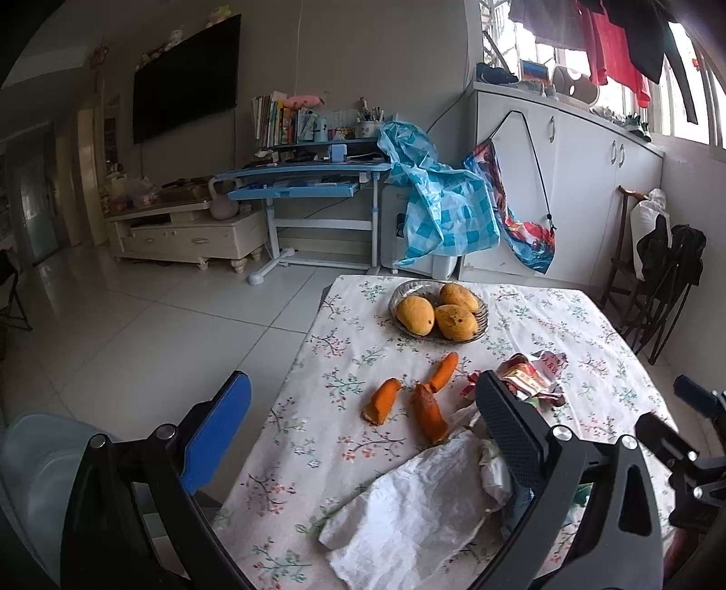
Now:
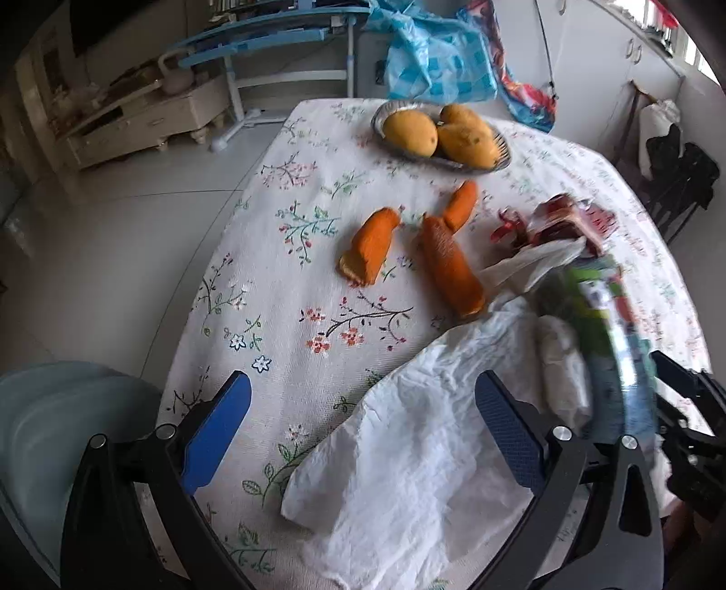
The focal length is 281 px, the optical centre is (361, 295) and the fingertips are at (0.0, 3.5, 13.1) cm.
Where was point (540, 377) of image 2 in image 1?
[478, 473]
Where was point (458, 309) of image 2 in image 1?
[432, 438]
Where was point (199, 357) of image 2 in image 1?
[270, 456]
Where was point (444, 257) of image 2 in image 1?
[425, 409]
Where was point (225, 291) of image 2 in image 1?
[290, 420]
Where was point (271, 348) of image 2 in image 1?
[320, 455]
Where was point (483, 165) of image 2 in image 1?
[464, 338]
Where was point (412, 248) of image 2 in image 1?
[408, 403]
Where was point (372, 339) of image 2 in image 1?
[380, 455]
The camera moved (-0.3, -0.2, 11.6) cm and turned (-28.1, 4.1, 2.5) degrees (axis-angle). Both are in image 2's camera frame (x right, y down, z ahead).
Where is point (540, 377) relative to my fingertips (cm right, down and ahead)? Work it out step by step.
In image 1: (478, 473)
Lens distortion: large, but it has little effect on this depth
Corrected for the turn = (478, 473) rotated by (28.1, -4.1, -2.5) degrees = (443, 310)
Disparity in x = 443 - 540 = -97 px
Pixels from centre = 443 - 361 = 82 px
Depth = (focal length × move right - pixels from centre × move ahead) / disparity = (281 × (-0.3) - 82 × 11.6) / (-97) = (-84.3 - 951.2) / (-97) = -1035.5 / (-97) = 10.7 cm
Right of the camera ≈ 8.3 cm
Down from the camera ≈ 3.8 cm
From the fingertips = (right, down, depth) - fingertips = (8.3, 3.8, 10.7) - (0.0, 3.5, 13.1) = (8.3, 0.3, -2.4) cm
Between the fingers? no
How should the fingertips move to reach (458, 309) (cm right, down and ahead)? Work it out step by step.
In image 1: (432, 438)
Lens distortion: too large to triangulate
Depth by eye ≈ 14.4 cm
Right of the camera ≈ 5.2 cm
Down from the camera ≈ 0.8 cm
From the fingertips = (right, down, depth) - fingertips = (5.2, 0.8, 14.4) - (0.0, 3.5, 13.1) = (5.2, -2.7, 1.3) cm
Between the fingers? no
